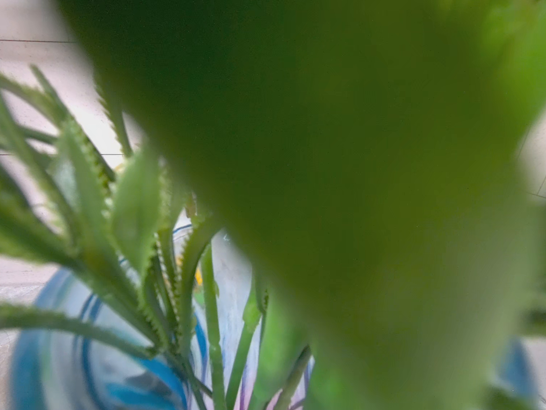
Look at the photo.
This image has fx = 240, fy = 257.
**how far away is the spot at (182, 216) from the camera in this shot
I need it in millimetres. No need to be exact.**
81 mm.

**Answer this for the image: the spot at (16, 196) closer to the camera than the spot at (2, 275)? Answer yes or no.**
Yes.

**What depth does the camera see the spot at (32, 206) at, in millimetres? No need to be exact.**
64 mm.

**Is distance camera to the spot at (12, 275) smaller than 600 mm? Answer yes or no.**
Yes.

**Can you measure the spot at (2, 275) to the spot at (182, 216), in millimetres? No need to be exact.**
501 mm.

